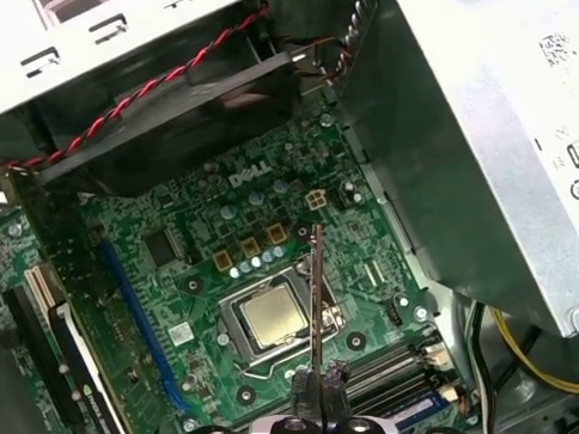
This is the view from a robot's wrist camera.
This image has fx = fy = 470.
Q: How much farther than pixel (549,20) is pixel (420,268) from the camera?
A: approximately 15.0 centimeters
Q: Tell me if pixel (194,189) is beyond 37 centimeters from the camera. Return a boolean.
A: false
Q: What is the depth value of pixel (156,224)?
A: approximately 29.3 centimeters
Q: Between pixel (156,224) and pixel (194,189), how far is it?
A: approximately 3.2 centimeters
